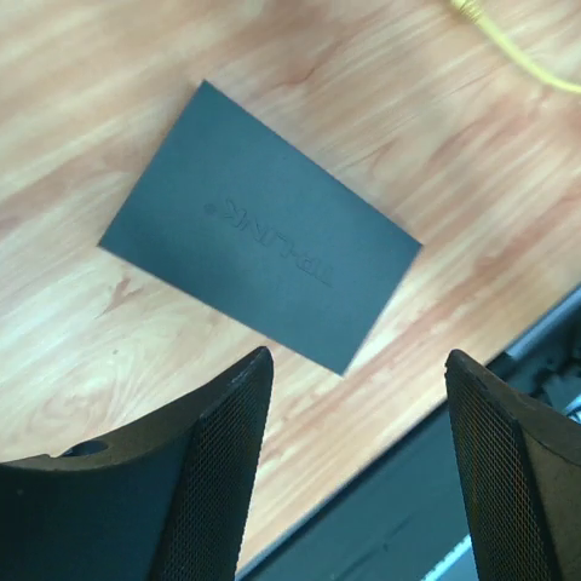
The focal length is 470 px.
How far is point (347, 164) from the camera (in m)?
0.298
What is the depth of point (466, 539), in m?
0.407
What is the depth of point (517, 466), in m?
0.081
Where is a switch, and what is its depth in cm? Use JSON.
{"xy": [260, 275], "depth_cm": 26.6}
